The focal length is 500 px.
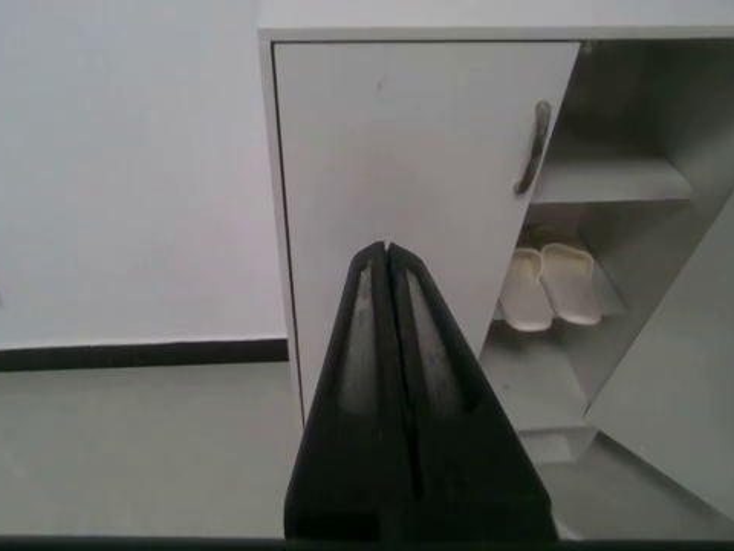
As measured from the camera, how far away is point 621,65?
2.350 ft

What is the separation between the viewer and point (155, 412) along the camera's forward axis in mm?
973

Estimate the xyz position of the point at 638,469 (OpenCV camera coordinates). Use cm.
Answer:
(51.5, 36.9, 96.8)

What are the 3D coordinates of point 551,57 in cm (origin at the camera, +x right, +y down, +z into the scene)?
(14.5, -17.3, 40.5)

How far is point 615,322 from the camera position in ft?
2.58

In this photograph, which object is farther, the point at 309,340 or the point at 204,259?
the point at 204,259

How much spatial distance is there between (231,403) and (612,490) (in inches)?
29.24

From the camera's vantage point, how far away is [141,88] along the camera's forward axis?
0.66 m

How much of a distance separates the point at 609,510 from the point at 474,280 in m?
0.62

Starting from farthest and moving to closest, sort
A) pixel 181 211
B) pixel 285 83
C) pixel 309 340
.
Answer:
pixel 181 211
pixel 309 340
pixel 285 83

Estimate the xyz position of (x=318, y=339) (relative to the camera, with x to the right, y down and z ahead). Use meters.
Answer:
(-0.059, 0.076, 0.600)

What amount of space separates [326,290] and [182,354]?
605 mm

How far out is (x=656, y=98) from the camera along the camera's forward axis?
2.269 feet

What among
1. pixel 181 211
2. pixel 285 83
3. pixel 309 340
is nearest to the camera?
pixel 285 83

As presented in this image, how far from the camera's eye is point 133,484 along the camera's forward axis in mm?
878

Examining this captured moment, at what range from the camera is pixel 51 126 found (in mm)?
678

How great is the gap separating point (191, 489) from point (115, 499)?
0.13 m

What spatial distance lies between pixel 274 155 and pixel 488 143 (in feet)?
0.62

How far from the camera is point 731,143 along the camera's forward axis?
1.844ft

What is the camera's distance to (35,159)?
2.325 ft

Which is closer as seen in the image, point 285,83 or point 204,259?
point 285,83

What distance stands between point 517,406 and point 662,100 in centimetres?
51.5
